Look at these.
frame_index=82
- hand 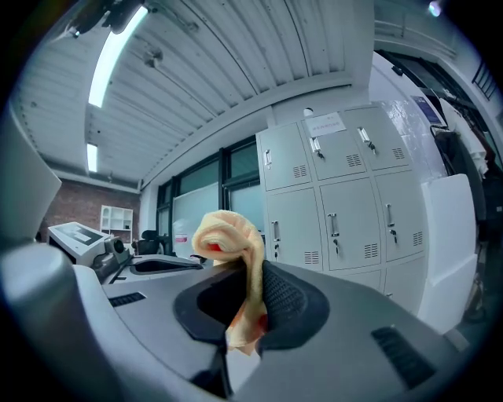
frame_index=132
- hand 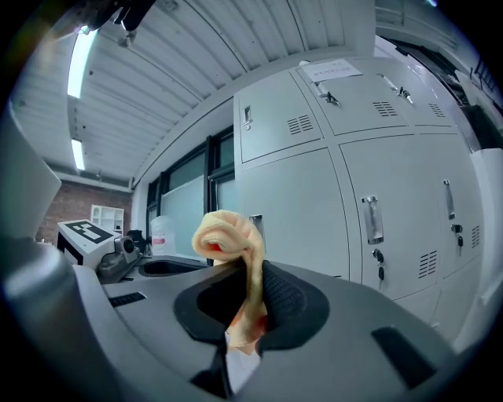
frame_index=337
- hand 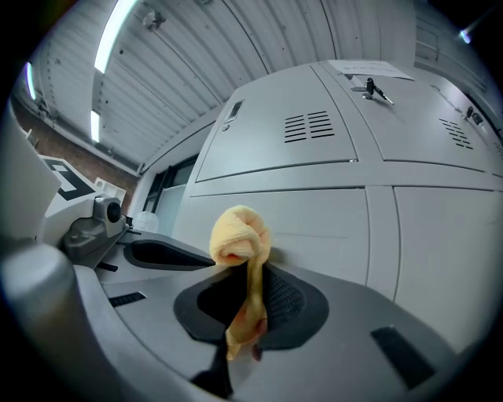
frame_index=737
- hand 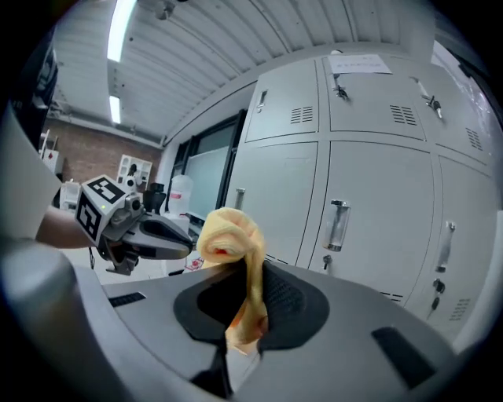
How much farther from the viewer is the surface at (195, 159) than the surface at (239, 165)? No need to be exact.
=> About 2.05m.
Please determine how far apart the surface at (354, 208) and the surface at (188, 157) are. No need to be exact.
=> About 3.35m.
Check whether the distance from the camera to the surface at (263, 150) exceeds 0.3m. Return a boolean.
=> True
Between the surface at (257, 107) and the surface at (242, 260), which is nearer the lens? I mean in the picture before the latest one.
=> The surface at (242, 260).
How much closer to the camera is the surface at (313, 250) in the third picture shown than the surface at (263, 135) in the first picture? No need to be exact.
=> 0.69m.
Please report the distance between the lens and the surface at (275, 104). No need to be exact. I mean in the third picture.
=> About 0.20m.
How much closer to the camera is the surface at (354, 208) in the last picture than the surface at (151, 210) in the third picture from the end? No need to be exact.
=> 2.50m.
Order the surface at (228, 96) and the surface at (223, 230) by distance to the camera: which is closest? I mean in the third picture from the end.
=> The surface at (223, 230).
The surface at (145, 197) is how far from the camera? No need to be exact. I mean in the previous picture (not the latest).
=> About 2.75m.
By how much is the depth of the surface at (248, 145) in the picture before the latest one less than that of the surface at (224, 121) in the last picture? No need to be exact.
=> 1.76m.
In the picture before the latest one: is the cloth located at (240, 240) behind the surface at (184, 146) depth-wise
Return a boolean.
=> False
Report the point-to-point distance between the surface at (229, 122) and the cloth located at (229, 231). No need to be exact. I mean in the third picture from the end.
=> About 1.87m.
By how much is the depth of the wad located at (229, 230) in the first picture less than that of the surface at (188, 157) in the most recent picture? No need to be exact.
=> 2.64m.
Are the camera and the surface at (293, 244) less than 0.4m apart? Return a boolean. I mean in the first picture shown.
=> False
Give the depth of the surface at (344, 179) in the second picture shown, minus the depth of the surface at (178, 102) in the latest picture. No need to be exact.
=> -1.57m.
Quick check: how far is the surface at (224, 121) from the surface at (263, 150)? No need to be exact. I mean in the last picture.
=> About 2.16m.
